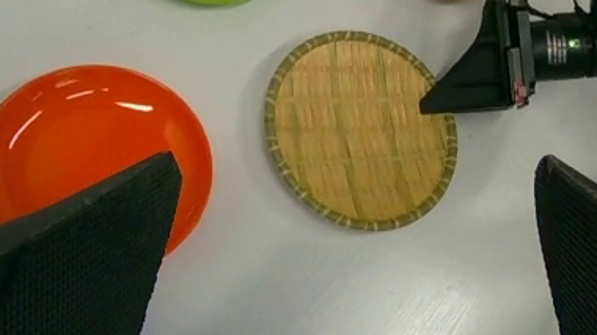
Operator: Suppose a fan blew on the orange plate at 74,126 from the side that faces the centre of the picture. Which way would it get pushed, right or left? Format: JSON
Robot: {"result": "left"}
Operator: Is the right half of the image free of the orange plate at 74,126? Format: JSON
Robot: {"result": "yes"}
